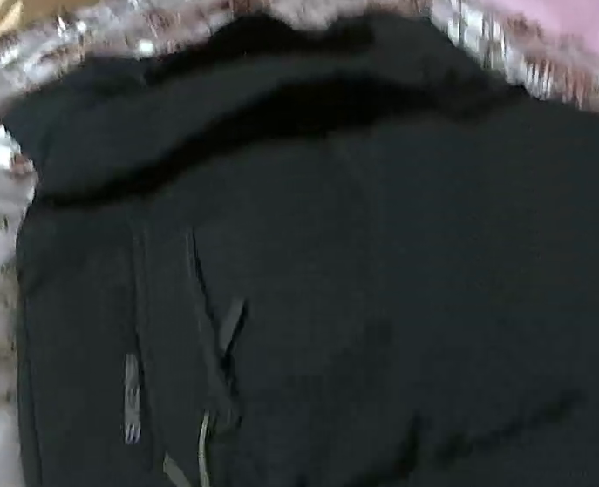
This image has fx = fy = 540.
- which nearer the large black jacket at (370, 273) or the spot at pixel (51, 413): spot at pixel (51, 413)
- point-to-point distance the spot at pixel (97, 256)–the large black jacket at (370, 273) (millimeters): 169
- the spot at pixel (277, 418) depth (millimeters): 203
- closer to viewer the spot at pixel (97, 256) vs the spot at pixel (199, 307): spot at pixel (199, 307)
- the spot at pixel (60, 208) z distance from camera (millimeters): 379
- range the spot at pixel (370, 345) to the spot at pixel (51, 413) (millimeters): 149
